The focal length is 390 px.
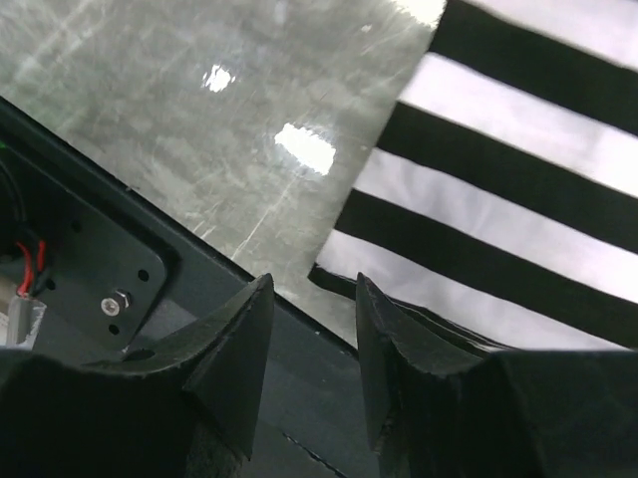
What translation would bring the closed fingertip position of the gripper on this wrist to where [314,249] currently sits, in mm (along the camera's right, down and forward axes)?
(0, -13, 31)

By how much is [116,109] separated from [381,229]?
131mm

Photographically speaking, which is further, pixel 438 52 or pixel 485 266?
pixel 485 266

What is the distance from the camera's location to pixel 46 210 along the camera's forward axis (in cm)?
18.8

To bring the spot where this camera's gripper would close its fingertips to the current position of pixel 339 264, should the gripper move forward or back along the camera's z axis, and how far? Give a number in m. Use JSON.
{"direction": "forward", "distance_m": 0.031}

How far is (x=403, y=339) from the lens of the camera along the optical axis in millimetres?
87

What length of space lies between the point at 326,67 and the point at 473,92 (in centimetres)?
5.7

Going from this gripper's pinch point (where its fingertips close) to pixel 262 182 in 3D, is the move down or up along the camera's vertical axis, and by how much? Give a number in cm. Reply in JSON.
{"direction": "up", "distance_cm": 4.3}

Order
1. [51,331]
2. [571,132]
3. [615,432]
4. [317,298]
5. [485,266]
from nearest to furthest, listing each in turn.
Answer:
1. [615,432]
2. [571,132]
3. [485,266]
4. [317,298]
5. [51,331]

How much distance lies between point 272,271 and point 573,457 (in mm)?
165

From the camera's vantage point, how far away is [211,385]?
76mm

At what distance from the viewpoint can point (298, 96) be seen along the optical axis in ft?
0.523

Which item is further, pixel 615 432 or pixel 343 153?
pixel 343 153

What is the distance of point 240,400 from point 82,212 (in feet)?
0.453

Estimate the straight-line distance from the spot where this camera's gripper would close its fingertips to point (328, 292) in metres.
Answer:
0.038

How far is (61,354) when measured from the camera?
0.744 feet

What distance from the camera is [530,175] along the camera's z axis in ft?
0.498

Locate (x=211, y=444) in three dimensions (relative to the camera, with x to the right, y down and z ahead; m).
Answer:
(-0.023, 0.041, 0.076)

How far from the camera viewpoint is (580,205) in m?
0.152

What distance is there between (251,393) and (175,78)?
0.436 ft

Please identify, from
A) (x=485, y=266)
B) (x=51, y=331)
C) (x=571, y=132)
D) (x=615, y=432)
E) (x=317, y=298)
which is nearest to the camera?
(x=615, y=432)

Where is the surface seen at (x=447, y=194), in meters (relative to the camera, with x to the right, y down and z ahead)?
(0.049, -0.017, 0.161)

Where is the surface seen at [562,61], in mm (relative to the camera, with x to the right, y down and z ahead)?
(84, -62, 138)

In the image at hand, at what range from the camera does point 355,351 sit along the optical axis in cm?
19.4

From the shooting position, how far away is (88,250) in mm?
191

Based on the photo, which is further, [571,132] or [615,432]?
[571,132]

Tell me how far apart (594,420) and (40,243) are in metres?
0.231
